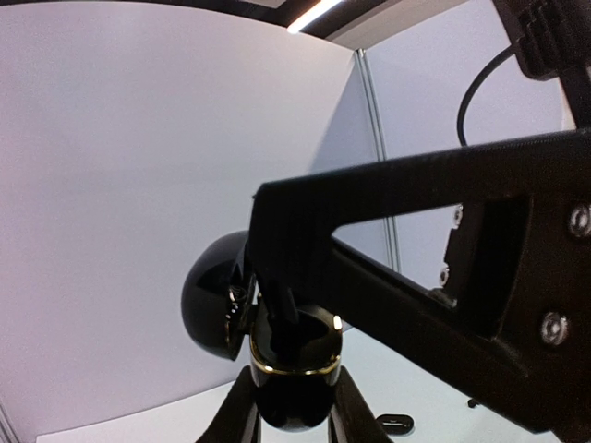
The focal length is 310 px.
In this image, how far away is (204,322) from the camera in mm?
66

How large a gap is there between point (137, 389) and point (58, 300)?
25.0 centimetres

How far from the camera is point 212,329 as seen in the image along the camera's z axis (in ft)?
0.21

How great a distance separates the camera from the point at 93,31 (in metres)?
0.51

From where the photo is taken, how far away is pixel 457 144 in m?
0.82

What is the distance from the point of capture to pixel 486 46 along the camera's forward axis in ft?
2.23

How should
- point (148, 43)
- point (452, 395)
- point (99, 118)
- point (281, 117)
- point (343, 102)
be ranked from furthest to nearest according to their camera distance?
point (343, 102) → point (281, 117) → point (148, 43) → point (99, 118) → point (452, 395)

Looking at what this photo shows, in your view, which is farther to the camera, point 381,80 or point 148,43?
point 381,80

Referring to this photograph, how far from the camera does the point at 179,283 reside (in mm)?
629

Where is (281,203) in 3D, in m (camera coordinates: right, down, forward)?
(-0.002, -0.002, 0.056)

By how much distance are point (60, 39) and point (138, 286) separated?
0.56 m

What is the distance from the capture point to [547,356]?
44 mm

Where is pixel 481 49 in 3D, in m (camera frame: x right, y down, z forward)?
(0.534, -0.474, 0.695)

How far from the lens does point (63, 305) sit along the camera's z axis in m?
0.48

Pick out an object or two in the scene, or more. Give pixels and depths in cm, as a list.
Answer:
- charging case (294, 355): 6.6 cm

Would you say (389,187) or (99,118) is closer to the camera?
(389,187)

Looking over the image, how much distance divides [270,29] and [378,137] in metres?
0.51

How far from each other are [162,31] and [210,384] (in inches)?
32.82
